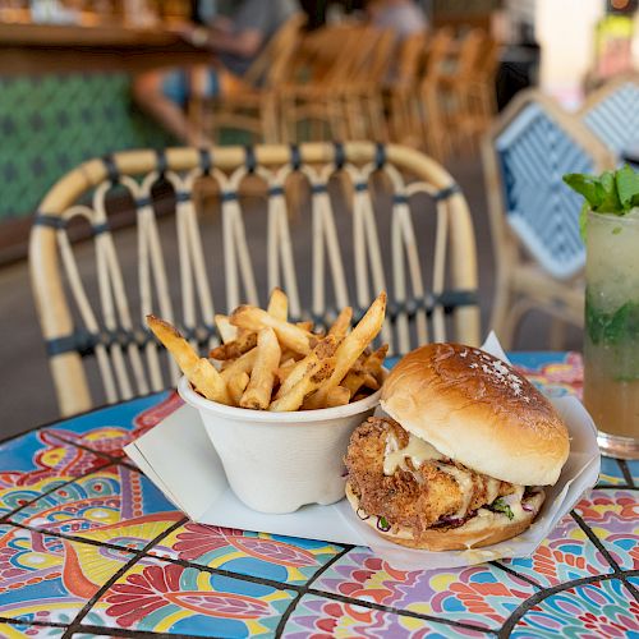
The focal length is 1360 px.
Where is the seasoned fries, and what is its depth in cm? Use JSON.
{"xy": [283, 358], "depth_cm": 82.7}
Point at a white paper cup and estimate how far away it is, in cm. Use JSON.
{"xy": [280, 449], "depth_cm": 74.7}
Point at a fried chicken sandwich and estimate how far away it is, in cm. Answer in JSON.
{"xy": [455, 451], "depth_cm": 72.0}
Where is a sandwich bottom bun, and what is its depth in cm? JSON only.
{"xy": [459, 534], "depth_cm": 71.1}
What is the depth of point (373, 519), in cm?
73.0
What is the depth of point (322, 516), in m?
0.762
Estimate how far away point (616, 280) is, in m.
0.823
